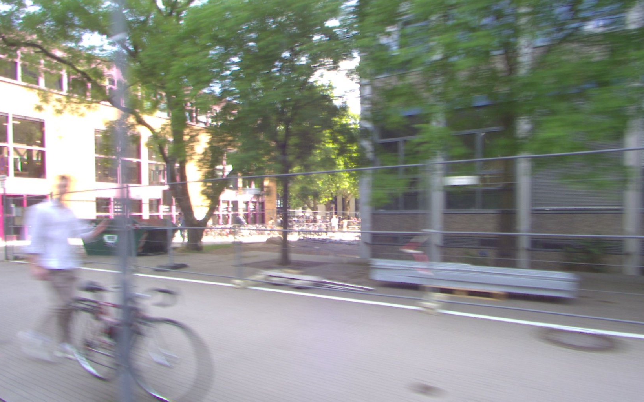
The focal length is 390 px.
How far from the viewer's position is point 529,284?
5611 millimetres

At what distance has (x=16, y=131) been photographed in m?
28.4

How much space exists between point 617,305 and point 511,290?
56.6 inches

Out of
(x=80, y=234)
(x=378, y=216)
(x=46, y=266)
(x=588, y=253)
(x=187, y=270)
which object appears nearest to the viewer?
(x=46, y=266)

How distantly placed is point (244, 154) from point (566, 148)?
4.96 metres

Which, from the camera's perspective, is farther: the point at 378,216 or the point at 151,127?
the point at 378,216

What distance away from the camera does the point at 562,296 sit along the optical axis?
543 cm

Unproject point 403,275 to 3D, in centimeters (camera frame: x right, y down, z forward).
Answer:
(138, 124, 655)

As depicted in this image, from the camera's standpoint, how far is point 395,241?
14.4 m

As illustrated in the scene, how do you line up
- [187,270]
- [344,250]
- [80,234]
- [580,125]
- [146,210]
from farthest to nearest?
[146,210], [344,250], [187,270], [580,125], [80,234]

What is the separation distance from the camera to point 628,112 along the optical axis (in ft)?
17.5

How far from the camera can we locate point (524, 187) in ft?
38.4

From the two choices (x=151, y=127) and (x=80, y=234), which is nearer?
(x=80, y=234)

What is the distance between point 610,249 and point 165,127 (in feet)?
40.6

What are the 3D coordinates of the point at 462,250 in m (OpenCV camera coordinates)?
(4.78, 1.63, 13.12)

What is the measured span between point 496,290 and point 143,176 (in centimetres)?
2970

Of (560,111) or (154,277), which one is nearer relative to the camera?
(560,111)

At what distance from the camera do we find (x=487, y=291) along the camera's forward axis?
589 centimetres

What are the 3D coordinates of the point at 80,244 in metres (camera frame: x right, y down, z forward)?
(-2.59, 0.45, 4.09)

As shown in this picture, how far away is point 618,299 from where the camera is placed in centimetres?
597

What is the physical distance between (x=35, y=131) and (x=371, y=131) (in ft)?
98.2

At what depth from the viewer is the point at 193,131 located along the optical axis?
377 inches

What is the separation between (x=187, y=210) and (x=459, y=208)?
36.9 feet
